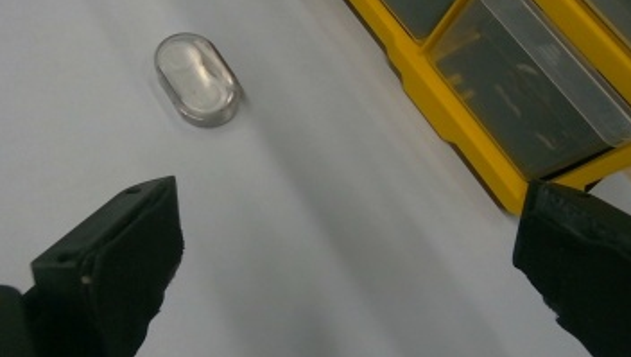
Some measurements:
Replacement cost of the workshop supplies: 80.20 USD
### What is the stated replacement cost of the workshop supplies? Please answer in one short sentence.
The stated replacement cost is 80.20 USD.

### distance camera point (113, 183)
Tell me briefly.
I'd say 222 millimetres.

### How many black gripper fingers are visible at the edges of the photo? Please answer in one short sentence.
Two black gripper fingers are visible.

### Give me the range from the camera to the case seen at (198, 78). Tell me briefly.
Roughly 240 millimetres from the viewpoint.

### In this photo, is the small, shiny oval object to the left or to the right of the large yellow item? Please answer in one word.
Left

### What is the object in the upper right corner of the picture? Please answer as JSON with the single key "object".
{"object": "organizer with clear drawers"}

